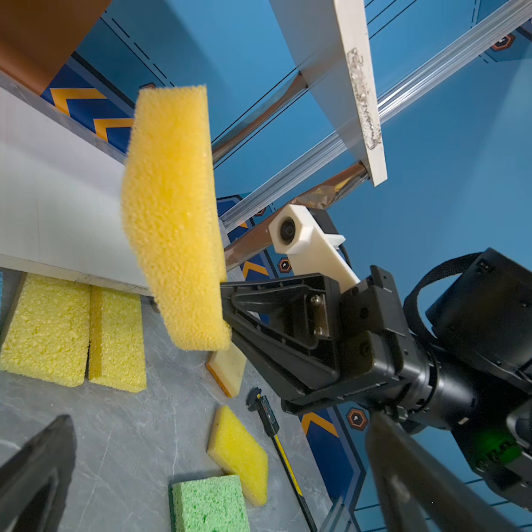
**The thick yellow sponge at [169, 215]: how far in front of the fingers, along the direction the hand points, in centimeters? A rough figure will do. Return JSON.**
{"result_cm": 3}

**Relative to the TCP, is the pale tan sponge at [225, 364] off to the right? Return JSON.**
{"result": true}

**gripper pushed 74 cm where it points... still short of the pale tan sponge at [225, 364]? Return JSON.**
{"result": false}

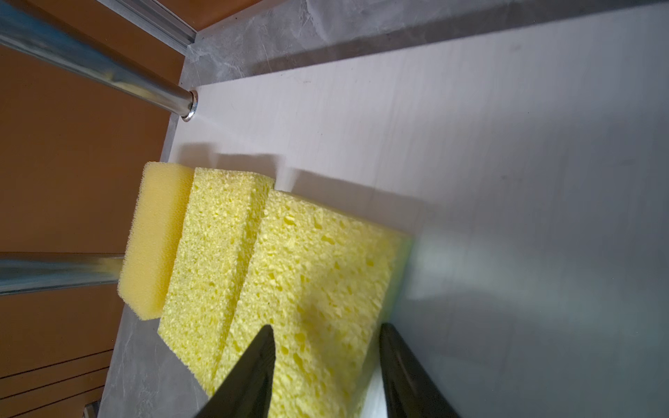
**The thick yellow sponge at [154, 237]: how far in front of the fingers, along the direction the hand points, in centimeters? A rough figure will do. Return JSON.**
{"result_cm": 9}

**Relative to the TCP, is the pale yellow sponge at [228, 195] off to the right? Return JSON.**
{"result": false}

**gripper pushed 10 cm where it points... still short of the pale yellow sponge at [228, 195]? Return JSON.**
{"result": false}

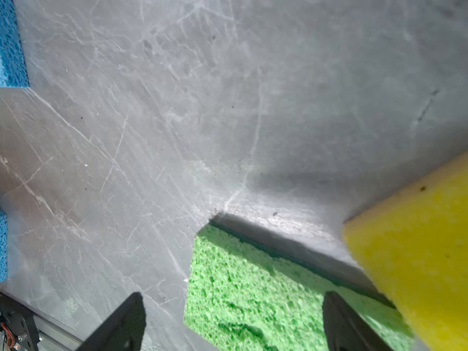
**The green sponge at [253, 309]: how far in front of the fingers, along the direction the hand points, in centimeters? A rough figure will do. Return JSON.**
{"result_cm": 2}

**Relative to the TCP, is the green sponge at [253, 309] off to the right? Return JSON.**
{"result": true}

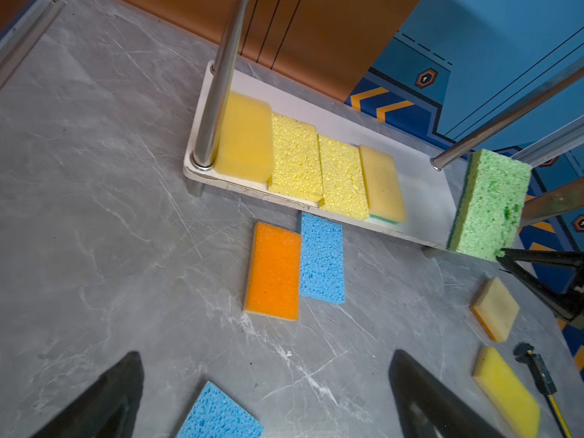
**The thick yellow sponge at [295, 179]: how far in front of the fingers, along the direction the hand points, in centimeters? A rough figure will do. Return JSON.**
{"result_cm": 26}

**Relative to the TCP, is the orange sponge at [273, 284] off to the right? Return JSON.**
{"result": true}

